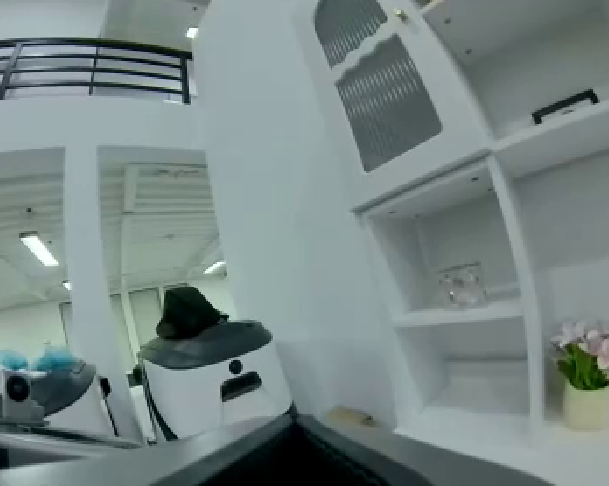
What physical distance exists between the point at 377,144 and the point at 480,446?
2.039 ft

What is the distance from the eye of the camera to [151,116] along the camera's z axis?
1753mm

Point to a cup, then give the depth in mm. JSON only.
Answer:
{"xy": [461, 284], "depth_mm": 433}

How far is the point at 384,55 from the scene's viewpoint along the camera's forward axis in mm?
495

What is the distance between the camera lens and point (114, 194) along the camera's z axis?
2296 mm

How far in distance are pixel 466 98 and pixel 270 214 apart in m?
1.008

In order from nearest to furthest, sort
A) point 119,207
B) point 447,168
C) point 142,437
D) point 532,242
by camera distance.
point 447,168
point 532,242
point 142,437
point 119,207

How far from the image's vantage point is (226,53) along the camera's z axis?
64.85 inches

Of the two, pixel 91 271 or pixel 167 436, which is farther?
pixel 91 271

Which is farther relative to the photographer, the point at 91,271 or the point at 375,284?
the point at 91,271

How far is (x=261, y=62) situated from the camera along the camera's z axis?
1304 millimetres

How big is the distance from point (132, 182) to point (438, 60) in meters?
2.557

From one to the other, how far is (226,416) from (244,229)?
1011 millimetres

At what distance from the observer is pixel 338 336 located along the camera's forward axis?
95.9 centimetres

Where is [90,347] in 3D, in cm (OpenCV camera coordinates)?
(-116.9, 51.9, 111.7)

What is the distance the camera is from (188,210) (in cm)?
309.5

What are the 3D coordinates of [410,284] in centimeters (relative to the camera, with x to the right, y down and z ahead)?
(25.6, 9.4, 60.6)

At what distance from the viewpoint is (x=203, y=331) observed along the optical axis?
0.860 m
